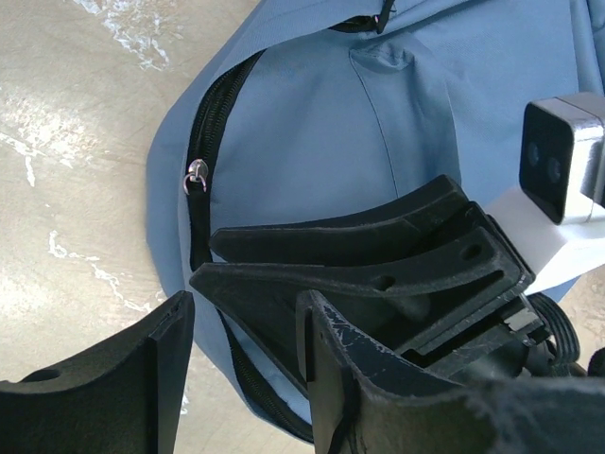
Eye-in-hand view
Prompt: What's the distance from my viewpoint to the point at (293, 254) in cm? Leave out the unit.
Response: 19.7

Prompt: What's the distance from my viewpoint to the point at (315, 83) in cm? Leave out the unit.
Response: 27.5

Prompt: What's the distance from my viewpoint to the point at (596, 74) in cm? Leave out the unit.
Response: 35.6

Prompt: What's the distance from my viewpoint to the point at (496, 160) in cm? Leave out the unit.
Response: 33.3

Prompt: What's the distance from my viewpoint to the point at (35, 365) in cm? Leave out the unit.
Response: 26.3

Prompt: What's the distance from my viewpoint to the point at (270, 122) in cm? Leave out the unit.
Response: 25.7

